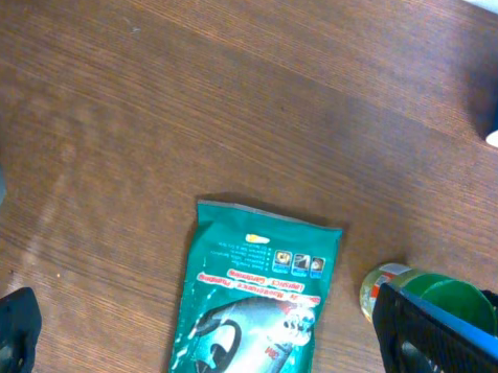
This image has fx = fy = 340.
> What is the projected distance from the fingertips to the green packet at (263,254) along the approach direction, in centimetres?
18.1
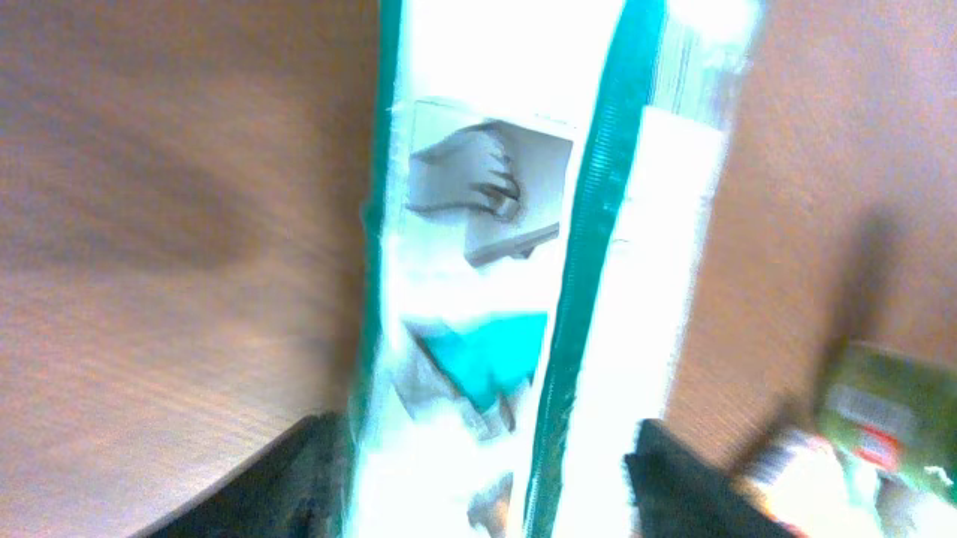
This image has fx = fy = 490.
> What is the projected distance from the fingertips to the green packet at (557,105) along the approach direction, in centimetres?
6.7
